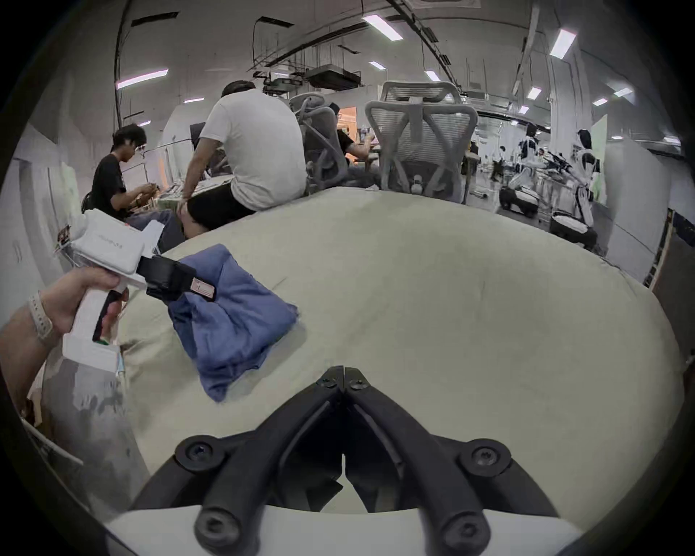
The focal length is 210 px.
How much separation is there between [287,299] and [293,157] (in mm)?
835

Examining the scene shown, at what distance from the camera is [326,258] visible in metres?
0.43

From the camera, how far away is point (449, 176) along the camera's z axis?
0.89 m

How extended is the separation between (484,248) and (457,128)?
1.996 feet

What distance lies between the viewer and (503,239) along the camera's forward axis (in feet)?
1.64

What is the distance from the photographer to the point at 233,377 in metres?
0.20

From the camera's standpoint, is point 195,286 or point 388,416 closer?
point 388,416

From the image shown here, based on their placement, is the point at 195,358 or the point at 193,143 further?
the point at 193,143

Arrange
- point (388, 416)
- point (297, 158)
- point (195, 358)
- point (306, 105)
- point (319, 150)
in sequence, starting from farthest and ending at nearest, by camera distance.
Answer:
point (319, 150) → point (306, 105) → point (297, 158) → point (195, 358) → point (388, 416)

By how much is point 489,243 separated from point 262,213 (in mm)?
816

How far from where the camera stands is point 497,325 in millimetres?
249

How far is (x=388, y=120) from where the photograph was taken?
29.24 inches

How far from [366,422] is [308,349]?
19.0 cm

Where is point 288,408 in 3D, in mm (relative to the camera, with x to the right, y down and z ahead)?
(-23, 51, 69)

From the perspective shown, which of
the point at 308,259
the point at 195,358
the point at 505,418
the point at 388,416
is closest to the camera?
the point at 388,416

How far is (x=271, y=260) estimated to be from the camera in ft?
1.43

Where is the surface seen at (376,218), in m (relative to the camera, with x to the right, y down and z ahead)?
(0.091, -0.189, 0.631)

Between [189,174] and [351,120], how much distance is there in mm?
6670

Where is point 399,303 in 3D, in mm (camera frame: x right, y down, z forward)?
(79, 38, 306)

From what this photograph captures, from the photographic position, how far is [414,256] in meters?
0.42

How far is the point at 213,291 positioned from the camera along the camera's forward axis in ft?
0.83

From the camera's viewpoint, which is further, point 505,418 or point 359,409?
point 505,418

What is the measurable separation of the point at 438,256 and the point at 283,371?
376mm
